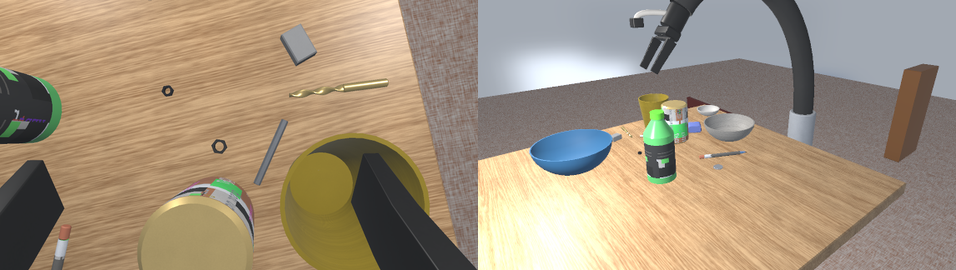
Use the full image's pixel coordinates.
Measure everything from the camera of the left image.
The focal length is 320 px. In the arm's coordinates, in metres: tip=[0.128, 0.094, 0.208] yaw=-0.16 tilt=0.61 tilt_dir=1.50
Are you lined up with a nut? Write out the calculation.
Nut: pixel (215, 150)
Where the gripper would land if lowered vertically: (239, 152)
Error right in the image ≈ -0.021 m
Error up in the image ≈ 0.004 m
Image right, in the arm's axes = (cos(yaw), sin(yaw)) = (cos(-0.16), sin(-0.16)) = (0.987, -0.159)
Image up, in the arm's axes = (-sin(yaw), cos(yaw)) = (0.159, 0.987)
Move = error right × image right + error up × image up = -0.021 × (0.987, -0.159) + 0.004 × (0.159, 0.987) = (-0.020, 0.007) m
New position = tip + move = (0.128, 0.094) + (-0.020, 0.007) = (0.108, 0.101) m
Length of the move = √((-0.020)² + 0.007²) = 0.021 m
Lined up (within 0.02 m)? 0.021 ≥ 0.02, so no
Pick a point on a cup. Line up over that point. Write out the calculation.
Cup: pixel (328, 197)
Where the gripper would land if lowered vertically: (239, 152)
Error right in the image ≈ 0.083 m
Error up in the image ≈ -0.042 m
Image right, in the arm's axes = (cos(yaw), sin(yaw)) = (cos(-0.16), sin(-0.16)) = (0.987, -0.159)
Image up, in the arm's axes = (-sin(yaw), cos(yaw)) = (0.159, 0.987)
Move = error right × image right + error up × image up = 0.083 × (0.987, -0.159) + (-0.042) × (0.159, 0.987) = (0.075, -0.055) m
New position = tip + move = (0.128, 0.094) + (0.075, -0.055) = (0.203, 0.039) m
Length of the move = √(0.075² + (-0.055)²) = 0.093 m
Lined up before the move (within 0.02 m)? 0.093 ≥ 0.02, so no
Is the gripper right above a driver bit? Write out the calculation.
Driver bit: pixel (270, 151)
Where the gripper would land if lowered vertically: (239, 152)
Error right in the image ≈ 0.030 m
Error up in the image ≈ 0.001 m
Image right, in the arm's axes = (cos(yaw), sin(yaw)) = (cos(-0.16), sin(-0.16)) = (0.987, -0.159)
Image up, in the arm's axes = (-sin(yaw), cos(yaw)) = (0.159, 0.987)
Move = error right × image right + error up × image up = 0.030 × (0.987, -0.159) + 0.001 × (0.159, 0.987) = (0.030, -0.004) m
New position = tip + move = (0.128, 0.094) + (0.030, -0.004) = (0.158, 0.090) m
Length of the move = √(0.030² + (-0.004)²) = 0.030 m
Lined up (within 0.02 m)? 0.030 ≥ 0.02, so no
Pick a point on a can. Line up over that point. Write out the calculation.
Can: pixel (200, 229)
Where the gripper would land if lowered vertically: (239, 152)
Error right in the image ≈ -0.019 m
Error up in the image ≈ -0.041 m
Image right, in the arm's axes = (cos(yaw), sin(yaw)) = (cos(-0.16), sin(-0.16)) = (0.987, -0.159)
Image up, in the arm's axes = (-sin(yaw), cos(yaw)) = (0.159, 0.987)
Move = error right × image right + error up × image up = -0.019 × (0.987, -0.159) + (-0.041) × (0.159, 0.987) = (-0.025, -0.037) m
New position = tip + move = (0.128, 0.094) + (-0.025, -0.037) = (0.103, 0.057) m
Length of the move = √((-0.025)² + (-0.037)²) = 0.045 m
Lined up before the move (within 0.02 m)? 0.045 ≥ 0.02, so no
